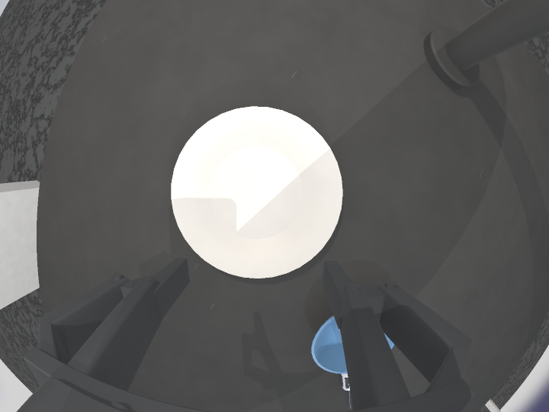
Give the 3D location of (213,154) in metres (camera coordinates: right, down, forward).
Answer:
(-0.060, -0.051, 0.226)

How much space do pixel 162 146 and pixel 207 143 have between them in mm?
60

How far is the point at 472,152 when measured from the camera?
0.754 ft

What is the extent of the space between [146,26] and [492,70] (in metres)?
0.503

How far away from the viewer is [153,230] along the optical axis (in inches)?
9.69

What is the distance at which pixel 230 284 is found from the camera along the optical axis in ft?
0.832

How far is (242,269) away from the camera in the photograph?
0.230 metres

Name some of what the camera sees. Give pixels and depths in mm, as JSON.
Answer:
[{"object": "plate", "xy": [256, 192], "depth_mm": 236}, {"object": "screwdriver", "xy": [346, 387], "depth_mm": 255}]

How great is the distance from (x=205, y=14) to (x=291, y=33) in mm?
109

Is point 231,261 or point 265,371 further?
point 265,371

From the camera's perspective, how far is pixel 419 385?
28.2 cm

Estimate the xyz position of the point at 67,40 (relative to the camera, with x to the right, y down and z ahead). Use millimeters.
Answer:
(-1472, -1180, 913)

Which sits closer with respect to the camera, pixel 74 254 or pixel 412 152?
pixel 412 152

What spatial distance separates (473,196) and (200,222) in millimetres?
342

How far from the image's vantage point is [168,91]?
0.739ft

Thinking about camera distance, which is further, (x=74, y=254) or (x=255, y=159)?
(x=74, y=254)

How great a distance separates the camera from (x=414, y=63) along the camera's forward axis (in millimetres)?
217

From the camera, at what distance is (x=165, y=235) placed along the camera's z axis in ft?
0.809
